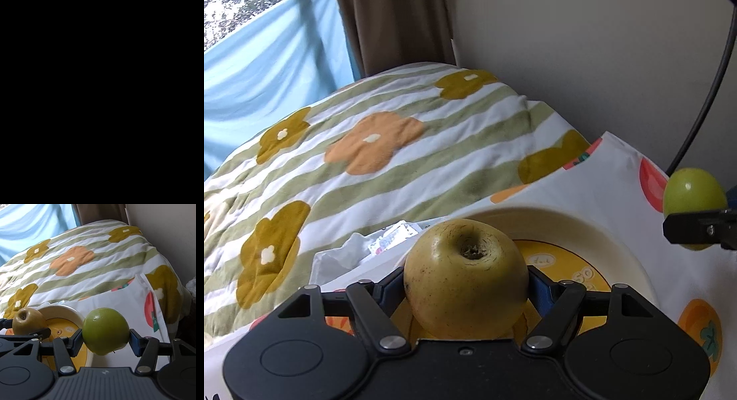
- farther one between the pear at (x=28, y=321) and the green apple at (x=106, y=330): The pear.
- the bowl at (x=68, y=310) depth from viewpoint: 26 centimeters.
- the wall at (x=191, y=236) z-depth: 48 centimeters.
- pixel (x=164, y=211) depth: 58 centimeters.
- lens-to-pixel (x=140, y=264) distance: 58 centimeters.
- deeper object, pixel (x=23, y=246) vs pixel (x=145, y=271): Pixel (x=23, y=246).
